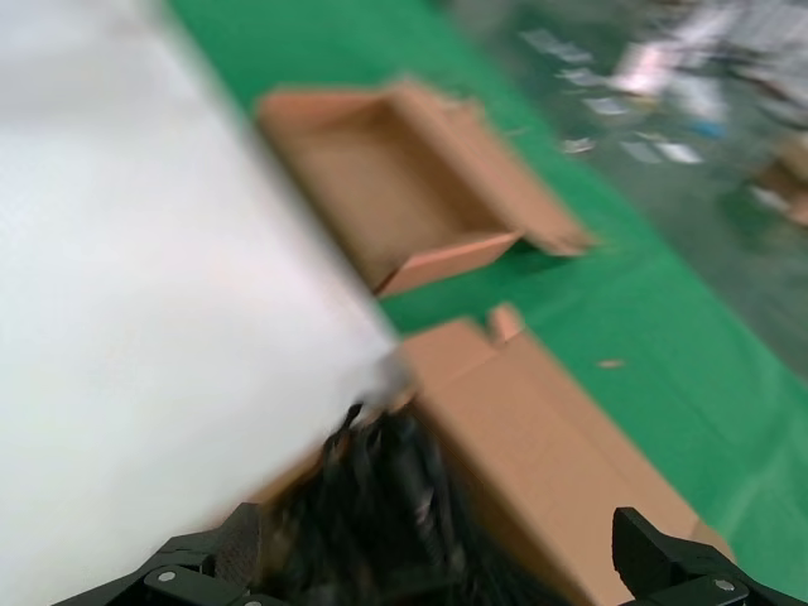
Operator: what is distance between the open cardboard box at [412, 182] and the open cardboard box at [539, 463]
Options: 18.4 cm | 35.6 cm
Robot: 35.6 cm
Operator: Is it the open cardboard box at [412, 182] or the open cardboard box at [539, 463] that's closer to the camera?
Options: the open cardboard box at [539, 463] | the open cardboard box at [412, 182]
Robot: the open cardboard box at [539, 463]
